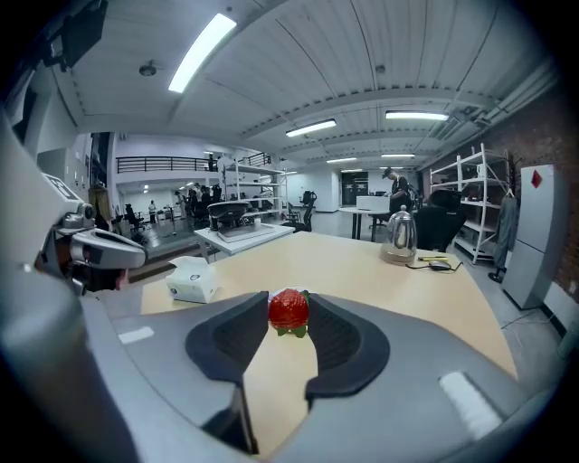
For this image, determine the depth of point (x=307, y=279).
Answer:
0.44 m
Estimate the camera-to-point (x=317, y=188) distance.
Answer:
5.12 m
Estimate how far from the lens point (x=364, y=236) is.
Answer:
3.08 m
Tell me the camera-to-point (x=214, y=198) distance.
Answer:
3.45 m
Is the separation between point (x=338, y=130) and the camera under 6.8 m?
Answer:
yes
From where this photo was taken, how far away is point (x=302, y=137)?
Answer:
3.74 m
